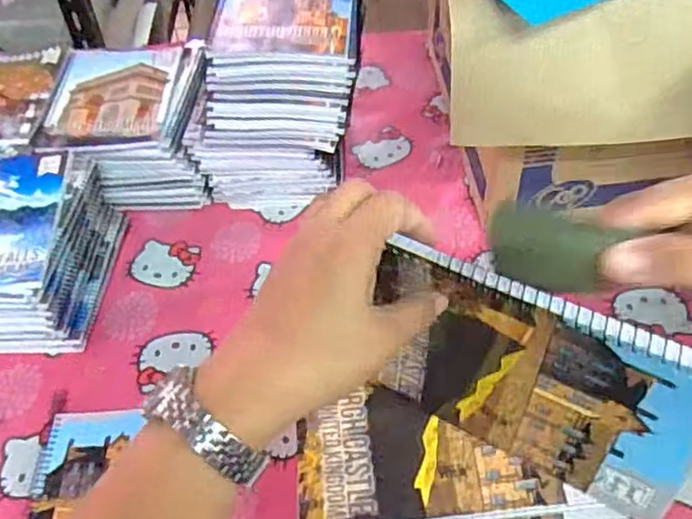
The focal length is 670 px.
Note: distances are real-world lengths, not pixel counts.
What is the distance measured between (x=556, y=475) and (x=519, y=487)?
0.023 meters

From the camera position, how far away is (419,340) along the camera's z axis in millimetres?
403

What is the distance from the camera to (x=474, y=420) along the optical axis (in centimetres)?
41.3

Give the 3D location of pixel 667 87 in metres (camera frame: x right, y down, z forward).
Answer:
(0.298, -0.159, 0.616)

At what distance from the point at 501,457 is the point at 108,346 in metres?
0.483

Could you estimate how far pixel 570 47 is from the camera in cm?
59.3

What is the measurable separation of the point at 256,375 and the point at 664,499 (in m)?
0.243

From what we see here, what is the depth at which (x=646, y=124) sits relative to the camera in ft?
2.066

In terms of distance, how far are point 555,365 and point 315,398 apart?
5.18 inches

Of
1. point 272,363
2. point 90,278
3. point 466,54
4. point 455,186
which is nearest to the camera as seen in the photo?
point 272,363

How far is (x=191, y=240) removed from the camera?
2.737 ft

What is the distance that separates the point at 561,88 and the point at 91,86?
0.573m

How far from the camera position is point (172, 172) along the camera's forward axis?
81.8cm

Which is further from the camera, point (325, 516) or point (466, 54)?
point (466, 54)

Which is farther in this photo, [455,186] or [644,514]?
[455,186]

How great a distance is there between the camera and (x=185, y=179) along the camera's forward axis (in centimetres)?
83.0

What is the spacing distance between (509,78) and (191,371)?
0.433 m

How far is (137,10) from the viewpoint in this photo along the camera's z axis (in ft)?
4.286

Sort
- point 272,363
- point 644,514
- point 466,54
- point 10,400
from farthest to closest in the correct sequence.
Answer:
point 10,400 > point 466,54 > point 644,514 > point 272,363

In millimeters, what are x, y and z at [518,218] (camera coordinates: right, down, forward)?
(77, -18, 296)

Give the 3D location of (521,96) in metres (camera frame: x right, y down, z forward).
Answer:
(0.161, -0.150, 0.614)

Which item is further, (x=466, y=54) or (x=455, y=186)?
(x=455, y=186)

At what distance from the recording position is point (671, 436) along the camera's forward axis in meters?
0.333
